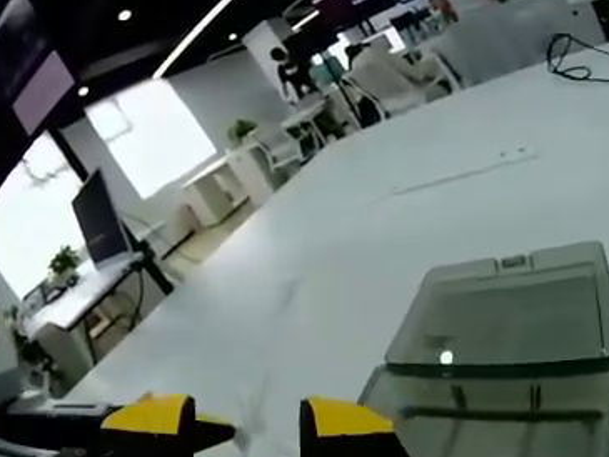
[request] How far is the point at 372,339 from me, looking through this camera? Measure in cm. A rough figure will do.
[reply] The depth is 31 cm.
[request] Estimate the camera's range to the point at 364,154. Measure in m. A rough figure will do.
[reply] Roughly 0.92 m.
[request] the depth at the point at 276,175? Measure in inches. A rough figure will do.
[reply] Estimated at 157 in.
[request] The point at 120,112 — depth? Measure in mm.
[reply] Approximately 4711 mm.
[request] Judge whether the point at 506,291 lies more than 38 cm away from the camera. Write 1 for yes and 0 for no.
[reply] 0
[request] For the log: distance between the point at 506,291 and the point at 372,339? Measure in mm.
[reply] roughly 133 mm
